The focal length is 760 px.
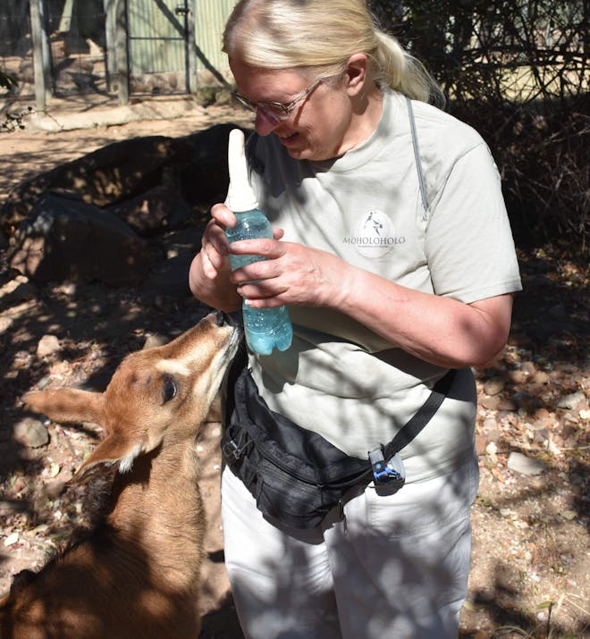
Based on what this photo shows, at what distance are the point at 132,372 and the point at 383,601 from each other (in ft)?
5.17

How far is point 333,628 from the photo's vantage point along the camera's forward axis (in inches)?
109

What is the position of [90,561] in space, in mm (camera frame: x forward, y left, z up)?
(3270, 879, -1043)

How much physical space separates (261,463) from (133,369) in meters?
1.20

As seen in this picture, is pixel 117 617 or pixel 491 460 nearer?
pixel 117 617

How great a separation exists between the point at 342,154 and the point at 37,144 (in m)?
11.4

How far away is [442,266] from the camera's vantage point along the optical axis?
2.07 metres

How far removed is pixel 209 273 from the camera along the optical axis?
7.74 ft

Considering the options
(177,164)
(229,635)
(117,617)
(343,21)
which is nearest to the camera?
(343,21)

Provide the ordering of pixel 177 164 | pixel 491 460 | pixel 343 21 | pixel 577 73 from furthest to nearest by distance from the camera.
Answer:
pixel 177 164
pixel 577 73
pixel 491 460
pixel 343 21

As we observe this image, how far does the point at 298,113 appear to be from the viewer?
2084 mm

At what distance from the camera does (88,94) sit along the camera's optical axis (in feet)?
48.1

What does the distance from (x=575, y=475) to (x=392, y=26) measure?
14.7 ft

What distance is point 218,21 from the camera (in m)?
16.6

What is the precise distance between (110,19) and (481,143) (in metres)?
14.1

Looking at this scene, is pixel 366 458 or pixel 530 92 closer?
pixel 366 458

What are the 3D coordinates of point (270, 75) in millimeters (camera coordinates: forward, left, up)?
(2051, 66, 659)

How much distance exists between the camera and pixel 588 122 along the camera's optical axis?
6812 mm

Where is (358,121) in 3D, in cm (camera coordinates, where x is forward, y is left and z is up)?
(218, -18, 57)

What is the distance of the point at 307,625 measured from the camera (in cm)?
269

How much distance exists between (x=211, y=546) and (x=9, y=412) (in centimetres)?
191

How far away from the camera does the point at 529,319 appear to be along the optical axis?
653 centimetres

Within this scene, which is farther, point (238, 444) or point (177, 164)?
point (177, 164)
